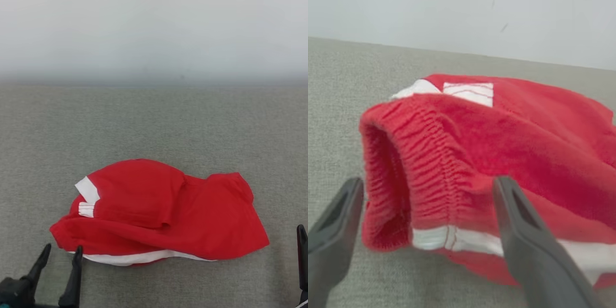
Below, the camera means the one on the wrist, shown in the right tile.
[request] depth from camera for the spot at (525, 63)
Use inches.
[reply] The depth is 16.9 inches.
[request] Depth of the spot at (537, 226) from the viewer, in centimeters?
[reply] It's roughly 8.7 centimeters from the lens.
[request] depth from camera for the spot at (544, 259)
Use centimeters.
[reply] Depth: 7.6 centimeters.
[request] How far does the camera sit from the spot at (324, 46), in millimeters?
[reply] Approximately 342 millimeters.
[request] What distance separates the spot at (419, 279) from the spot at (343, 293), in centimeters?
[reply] My estimate is 3.7 centimeters.
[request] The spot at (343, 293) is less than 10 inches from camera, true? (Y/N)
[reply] Y
